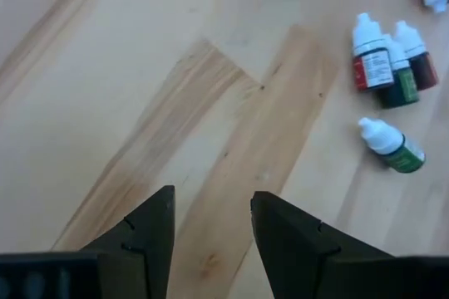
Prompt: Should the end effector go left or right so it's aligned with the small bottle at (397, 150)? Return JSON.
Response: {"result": "right"}

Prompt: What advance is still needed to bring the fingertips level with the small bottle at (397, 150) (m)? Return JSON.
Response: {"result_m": 0.057}

